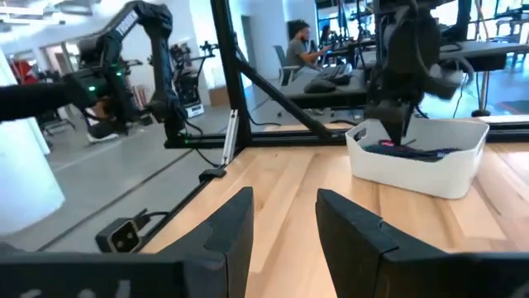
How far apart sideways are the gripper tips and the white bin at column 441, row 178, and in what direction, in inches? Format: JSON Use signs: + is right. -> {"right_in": 9.8}
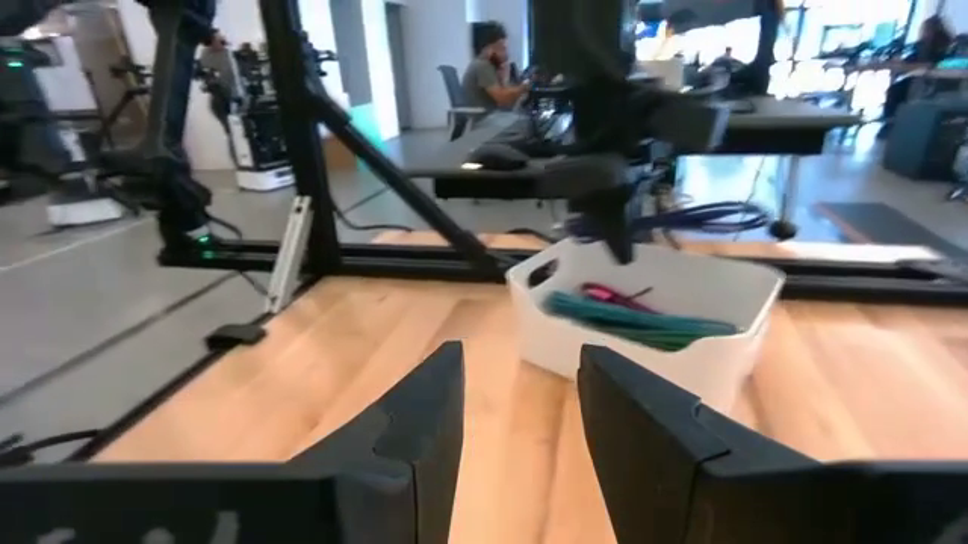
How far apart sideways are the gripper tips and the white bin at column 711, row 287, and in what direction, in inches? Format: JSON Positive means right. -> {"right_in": 7.6}
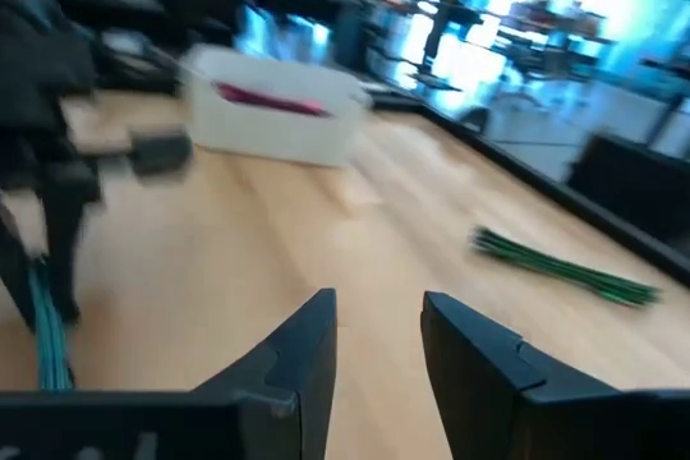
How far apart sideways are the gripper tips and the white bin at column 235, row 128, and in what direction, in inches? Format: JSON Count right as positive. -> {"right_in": -5.0}
